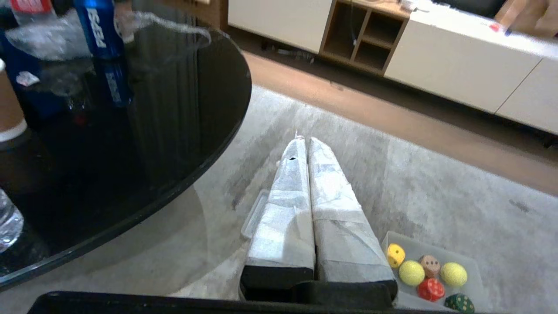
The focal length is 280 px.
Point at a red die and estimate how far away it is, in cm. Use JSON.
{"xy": [430, 290], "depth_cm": 75.2}
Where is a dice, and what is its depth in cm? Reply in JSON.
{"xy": [429, 262], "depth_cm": 81.3}
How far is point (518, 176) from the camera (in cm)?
127.6
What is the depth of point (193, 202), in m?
0.882
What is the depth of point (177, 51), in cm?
63.1
